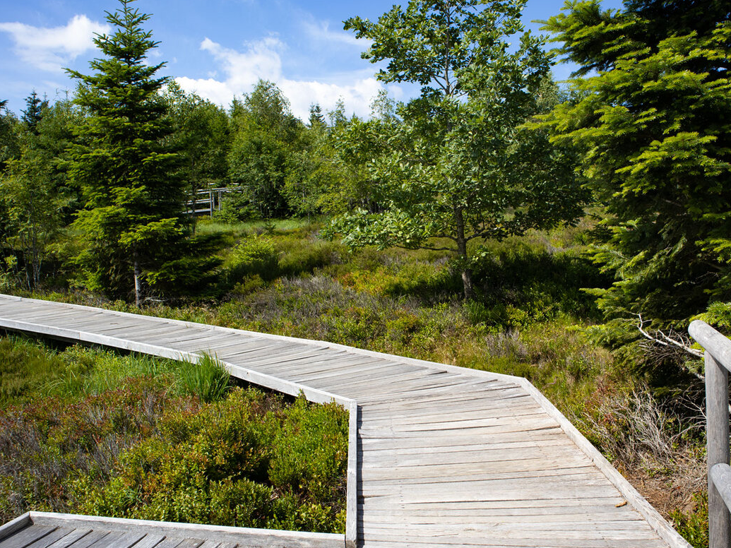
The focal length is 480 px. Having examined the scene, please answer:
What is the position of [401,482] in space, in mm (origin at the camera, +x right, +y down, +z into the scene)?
(312, 1729, 3952)

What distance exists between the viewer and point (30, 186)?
14552 millimetres

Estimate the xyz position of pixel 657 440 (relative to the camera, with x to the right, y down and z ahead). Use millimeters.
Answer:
(3141, 1788, 4793)

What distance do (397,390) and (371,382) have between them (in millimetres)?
487

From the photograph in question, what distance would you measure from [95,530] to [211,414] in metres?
1.50

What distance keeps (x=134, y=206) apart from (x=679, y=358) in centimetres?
1211

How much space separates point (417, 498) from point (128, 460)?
282 cm

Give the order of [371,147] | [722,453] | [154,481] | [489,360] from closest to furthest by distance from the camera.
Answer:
[722,453]
[154,481]
[489,360]
[371,147]

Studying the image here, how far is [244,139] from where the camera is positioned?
108ft

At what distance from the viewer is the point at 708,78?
5147 mm

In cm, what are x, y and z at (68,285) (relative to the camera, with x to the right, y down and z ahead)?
(-940, 36, 1649)

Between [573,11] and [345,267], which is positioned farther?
[345,267]

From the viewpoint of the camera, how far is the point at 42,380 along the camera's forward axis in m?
8.20

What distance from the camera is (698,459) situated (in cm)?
457

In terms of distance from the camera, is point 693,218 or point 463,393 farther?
point 463,393

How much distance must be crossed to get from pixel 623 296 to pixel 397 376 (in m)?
3.16

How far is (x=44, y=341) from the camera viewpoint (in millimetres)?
10809

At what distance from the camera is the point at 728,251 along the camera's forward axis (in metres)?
4.46

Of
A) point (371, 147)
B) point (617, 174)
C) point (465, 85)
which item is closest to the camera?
point (617, 174)

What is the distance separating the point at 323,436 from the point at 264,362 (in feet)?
9.19

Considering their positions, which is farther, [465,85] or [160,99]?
[160,99]

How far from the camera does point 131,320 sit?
35.0 feet

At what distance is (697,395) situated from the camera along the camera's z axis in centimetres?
534
